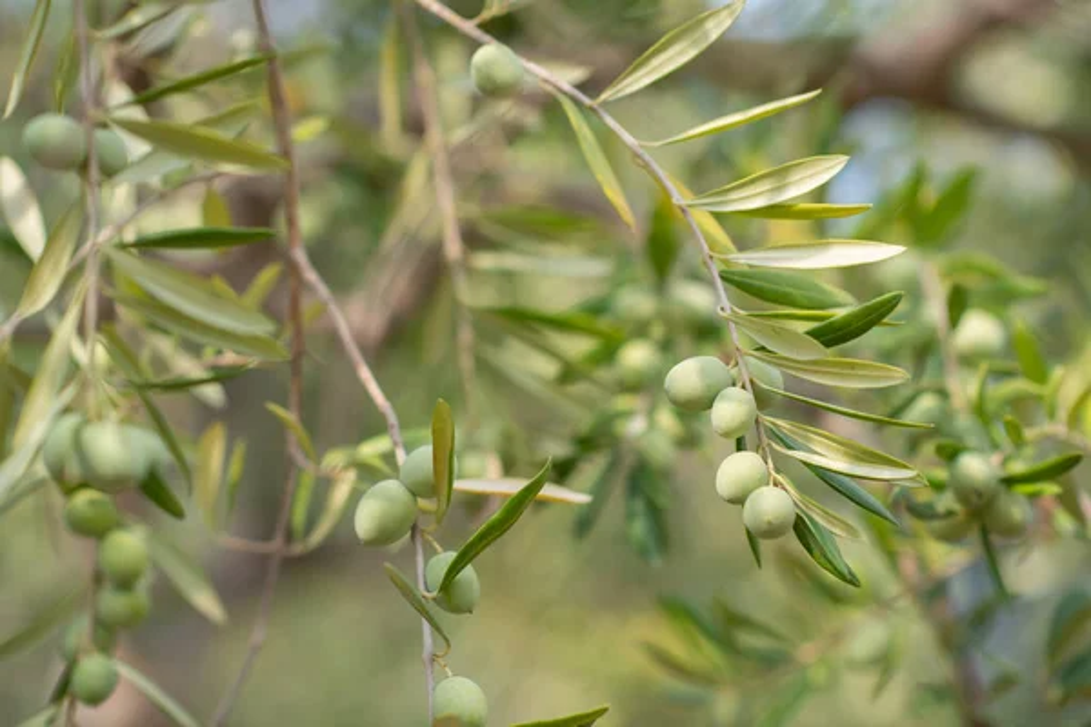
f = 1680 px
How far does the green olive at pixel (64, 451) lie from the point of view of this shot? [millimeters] 470 mm.
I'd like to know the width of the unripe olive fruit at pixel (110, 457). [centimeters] 1.7 cm.
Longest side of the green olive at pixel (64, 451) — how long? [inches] 0.8 in.
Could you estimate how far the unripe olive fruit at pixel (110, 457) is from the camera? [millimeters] 458 mm.
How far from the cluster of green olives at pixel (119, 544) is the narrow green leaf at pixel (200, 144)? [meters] 0.130 m.
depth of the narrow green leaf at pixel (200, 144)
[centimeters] 48.5 cm.
